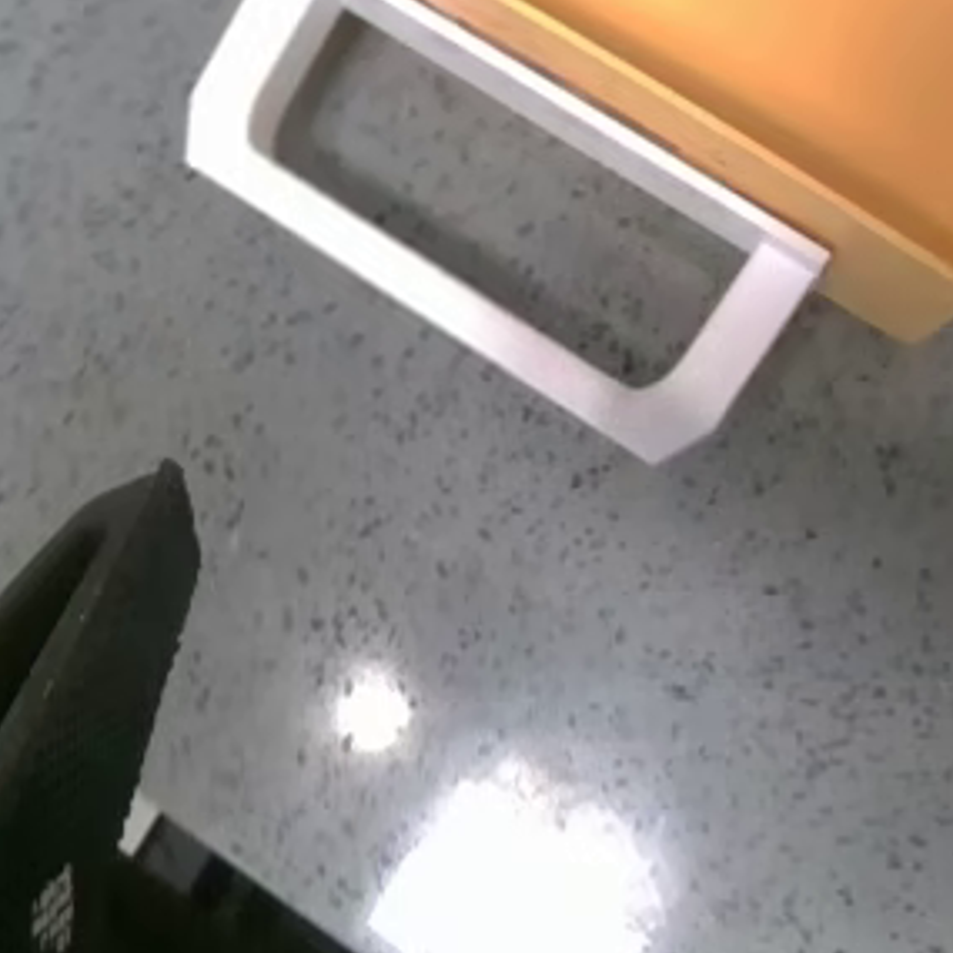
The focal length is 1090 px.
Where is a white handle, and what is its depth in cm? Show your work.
Pixel: (663, 416)
Edge pixels: (225, 38), (753, 366)
Span in the image = √((753 - 225)² + (366 - 38)²) = 622 px
Real span ≈ 14.5 cm
Depth = focal length · real span / span in the image = 1090 · 14.5 / 622 = 25.4 cm
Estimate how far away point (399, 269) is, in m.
0.250
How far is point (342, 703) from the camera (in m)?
0.293
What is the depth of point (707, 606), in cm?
27.6
